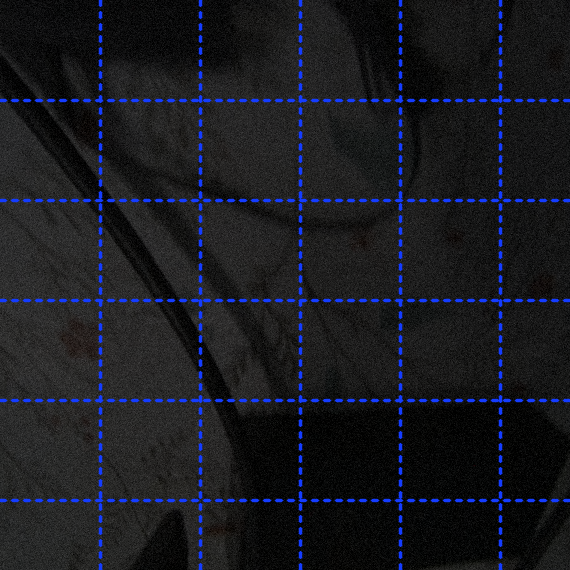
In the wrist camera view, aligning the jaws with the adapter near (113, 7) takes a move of 3 cm left and 10 cm up.
